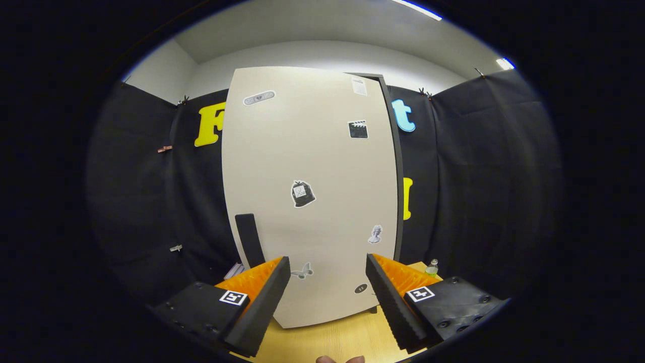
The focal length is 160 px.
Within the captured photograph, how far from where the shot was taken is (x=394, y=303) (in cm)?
7.1

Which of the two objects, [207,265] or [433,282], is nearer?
[433,282]

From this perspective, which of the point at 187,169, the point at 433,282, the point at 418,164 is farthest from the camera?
the point at 418,164

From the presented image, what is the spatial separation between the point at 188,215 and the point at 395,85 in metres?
1.785

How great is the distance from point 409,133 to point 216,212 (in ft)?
4.492

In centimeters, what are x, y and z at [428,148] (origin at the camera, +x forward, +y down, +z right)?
(101.1, -33.1, 74.7)

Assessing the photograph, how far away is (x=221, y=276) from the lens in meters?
0.786

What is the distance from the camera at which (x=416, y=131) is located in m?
0.982

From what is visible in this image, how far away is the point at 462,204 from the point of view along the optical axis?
2.741ft

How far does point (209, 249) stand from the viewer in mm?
783

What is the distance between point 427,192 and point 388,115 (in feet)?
3.001

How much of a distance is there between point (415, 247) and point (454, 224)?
36.9cm

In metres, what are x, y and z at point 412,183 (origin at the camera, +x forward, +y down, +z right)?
(1.017, -0.037, 0.590)

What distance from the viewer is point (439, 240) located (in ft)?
3.334

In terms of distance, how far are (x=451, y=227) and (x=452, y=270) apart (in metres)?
0.419

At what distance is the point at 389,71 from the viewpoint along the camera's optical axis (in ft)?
3.150

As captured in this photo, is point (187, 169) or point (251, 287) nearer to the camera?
point (251, 287)

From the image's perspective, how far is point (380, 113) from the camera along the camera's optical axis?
35.2 cm

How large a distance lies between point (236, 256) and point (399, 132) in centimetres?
139.0

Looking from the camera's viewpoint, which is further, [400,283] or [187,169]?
[187,169]

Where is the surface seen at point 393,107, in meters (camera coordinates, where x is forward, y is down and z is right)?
(0.948, -0.638, 0.471)

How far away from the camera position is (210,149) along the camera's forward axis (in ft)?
2.630

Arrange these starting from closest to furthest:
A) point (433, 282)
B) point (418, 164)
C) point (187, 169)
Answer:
point (433, 282) < point (187, 169) < point (418, 164)
